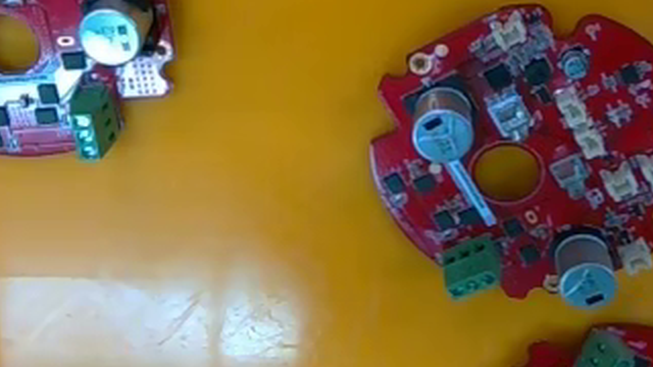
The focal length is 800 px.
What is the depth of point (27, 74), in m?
0.221
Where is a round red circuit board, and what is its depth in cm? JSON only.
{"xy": [621, 141], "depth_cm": 22.2}
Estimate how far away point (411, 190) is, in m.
0.238
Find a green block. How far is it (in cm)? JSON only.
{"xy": [468, 268], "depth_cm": 23.3}
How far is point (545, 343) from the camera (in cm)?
25.8
